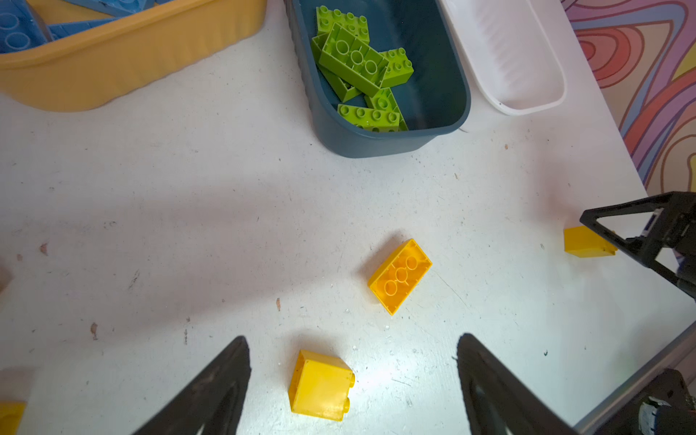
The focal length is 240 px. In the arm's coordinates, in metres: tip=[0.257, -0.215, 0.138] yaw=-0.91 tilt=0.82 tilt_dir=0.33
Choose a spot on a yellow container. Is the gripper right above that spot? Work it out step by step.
Yellow container: pixel (69, 74)
Spot straight below the gripper: (298, 320)
Gap right in the image: about -0.163 m
Gap up in the image: about 0.150 m
Image right, in the arm's axes = (cos(yaw), sin(yaw)) = (cos(-0.91), sin(-0.91)) = (0.614, -0.790)
Image up, in the arm's axes = (-sin(yaw), cos(yaw)) = (0.790, 0.614)
Move = gap right * image right + gap up * image up = -0.163 * (0.614, -0.790) + 0.150 * (0.790, 0.614) = (0.018, 0.221) m
Target = tip + move = (0.257, -0.215) + (0.018, 0.221) = (0.275, 0.006) m
Distance to move = sqrt(0.018^2 + 0.221^2) = 0.222 m
Lined up (within 0.02 m)? 0.222 >= 0.02, so no
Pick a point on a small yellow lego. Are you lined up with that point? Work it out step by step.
Small yellow lego: pixel (585, 245)
Spot straight below the gripper: (298, 320)
Gap right in the image: about 0.361 m
Gap up in the image: about 0.075 m
Image right, in the arm's axes = (cos(yaw), sin(yaw)) = (cos(-0.91), sin(-0.91)) = (0.614, -0.790)
Image up, in the arm's axes = (-sin(yaw), cos(yaw)) = (0.790, 0.614)
Move = gap right * image right + gap up * image up = 0.361 * (0.614, -0.790) + 0.075 * (0.790, 0.614) = (0.281, -0.239) m
Target = tip + move = (0.257, -0.215) + (0.281, -0.239) = (0.538, -0.454) m
Distance to move = sqrt(0.281^2 + (-0.239)^2) = 0.369 m
Lined up (within 0.02 m)? 0.369 >= 0.02, so no
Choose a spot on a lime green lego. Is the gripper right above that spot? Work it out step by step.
Lime green lego: pixel (351, 21)
Spot straight below the gripper: (298, 320)
Gap right in the image: about 0.042 m
Gap up in the image: about 0.310 m
Image right, in the arm's axes = (cos(yaw), sin(yaw)) = (cos(-0.91), sin(-0.91)) = (0.614, -0.790)
Image up, in the arm's axes = (-sin(yaw), cos(yaw)) = (0.790, 0.614)
Move = gap right * image right + gap up * image up = 0.042 * (0.614, -0.790) + 0.310 * (0.790, 0.614) = (0.271, 0.157) m
Target = tip + move = (0.257, -0.215) + (0.271, 0.157) = (0.528, -0.058) m
Distance to move = sqrt(0.271^2 + 0.157^2) = 0.313 m
Lined up (within 0.02 m)? 0.313 >= 0.02, so no
